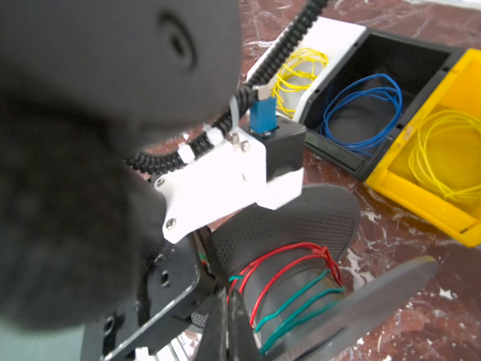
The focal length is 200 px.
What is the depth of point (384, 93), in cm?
30.8
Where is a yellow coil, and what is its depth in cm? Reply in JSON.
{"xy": [453, 121], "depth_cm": 26.0}
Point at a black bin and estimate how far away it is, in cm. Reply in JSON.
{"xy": [417, 63], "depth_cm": 28.0}
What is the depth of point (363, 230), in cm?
28.6
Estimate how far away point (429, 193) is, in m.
0.240
